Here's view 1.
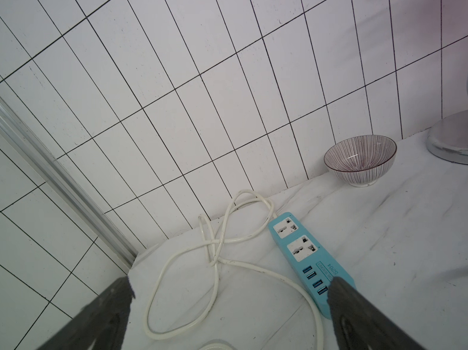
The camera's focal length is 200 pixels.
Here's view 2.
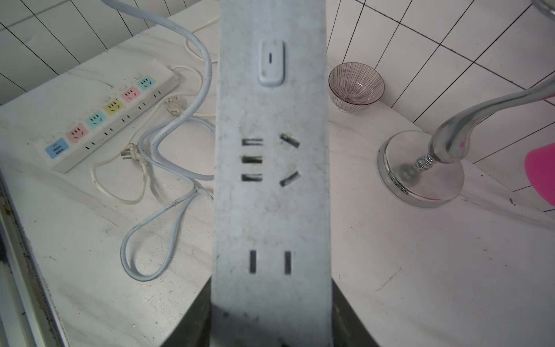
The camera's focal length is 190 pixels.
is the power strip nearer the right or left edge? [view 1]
right

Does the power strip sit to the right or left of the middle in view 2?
left

